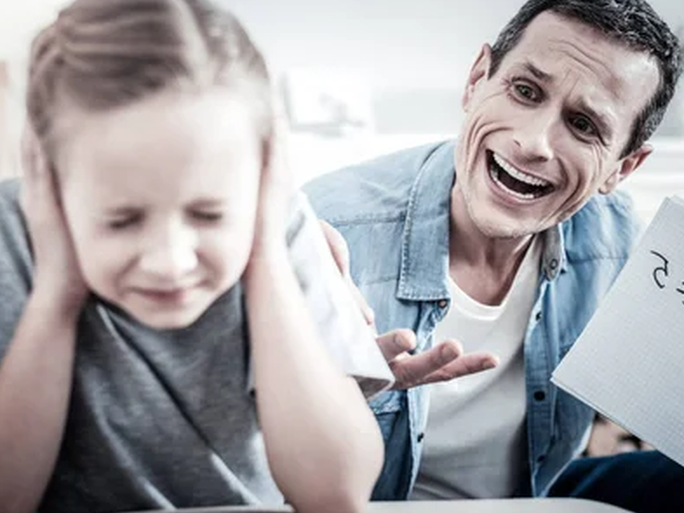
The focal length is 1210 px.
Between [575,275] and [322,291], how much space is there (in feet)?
1.23

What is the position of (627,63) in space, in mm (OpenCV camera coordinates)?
(206, -140, 876)

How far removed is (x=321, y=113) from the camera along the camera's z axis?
1355mm

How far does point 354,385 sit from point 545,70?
1.03ft

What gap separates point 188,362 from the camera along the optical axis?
0.67 metres

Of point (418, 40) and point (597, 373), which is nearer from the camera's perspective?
point (597, 373)

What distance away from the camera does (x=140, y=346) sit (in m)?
0.66

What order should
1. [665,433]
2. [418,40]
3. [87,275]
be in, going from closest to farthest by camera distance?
[87,275], [665,433], [418,40]

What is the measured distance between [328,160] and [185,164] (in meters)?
0.87

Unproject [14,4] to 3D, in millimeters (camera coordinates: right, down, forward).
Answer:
(-280, -216, 1031)

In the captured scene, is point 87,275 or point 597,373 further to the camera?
point 597,373

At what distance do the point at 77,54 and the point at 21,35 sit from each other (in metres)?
0.26

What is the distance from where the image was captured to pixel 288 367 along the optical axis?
2.12 feet

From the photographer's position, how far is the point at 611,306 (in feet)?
2.88

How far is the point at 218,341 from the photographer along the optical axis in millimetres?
667

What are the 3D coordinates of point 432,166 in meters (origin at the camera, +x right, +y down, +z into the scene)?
(0.08, -0.08, 1.01)

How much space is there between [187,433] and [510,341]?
0.37 meters

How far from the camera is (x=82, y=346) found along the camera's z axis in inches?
25.6

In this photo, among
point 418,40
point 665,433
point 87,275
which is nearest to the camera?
point 87,275

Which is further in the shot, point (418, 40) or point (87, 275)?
point (418, 40)

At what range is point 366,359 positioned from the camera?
0.68 metres

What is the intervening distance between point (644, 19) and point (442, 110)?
110 cm

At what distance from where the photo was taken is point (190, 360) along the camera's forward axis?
2.19ft
